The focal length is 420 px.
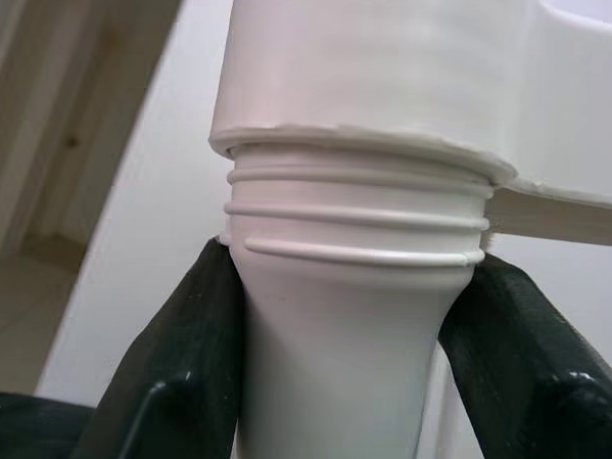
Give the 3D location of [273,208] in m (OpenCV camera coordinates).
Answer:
(-0.005, -0.003, 0.063)

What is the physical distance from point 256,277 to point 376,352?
0.023m

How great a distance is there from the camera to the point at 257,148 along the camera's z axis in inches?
2.56

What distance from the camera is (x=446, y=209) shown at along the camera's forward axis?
6.2 centimetres

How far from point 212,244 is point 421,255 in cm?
4.2

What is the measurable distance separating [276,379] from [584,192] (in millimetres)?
66

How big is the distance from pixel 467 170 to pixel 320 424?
49 mm

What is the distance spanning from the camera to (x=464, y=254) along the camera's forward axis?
0.066 metres

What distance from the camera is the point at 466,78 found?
59 mm

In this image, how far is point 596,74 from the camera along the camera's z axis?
7.4 cm

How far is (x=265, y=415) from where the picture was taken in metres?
0.074

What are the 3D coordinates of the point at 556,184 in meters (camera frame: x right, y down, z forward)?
(0.046, -0.008, 0.075)

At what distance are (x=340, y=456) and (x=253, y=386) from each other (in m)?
0.020

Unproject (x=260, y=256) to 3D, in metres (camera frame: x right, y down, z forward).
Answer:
(-0.007, 0.004, 0.066)

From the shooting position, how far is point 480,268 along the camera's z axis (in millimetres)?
73

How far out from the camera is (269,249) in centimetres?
6.3

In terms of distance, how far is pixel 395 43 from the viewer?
0.186ft

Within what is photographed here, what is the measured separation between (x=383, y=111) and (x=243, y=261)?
3.3 centimetres
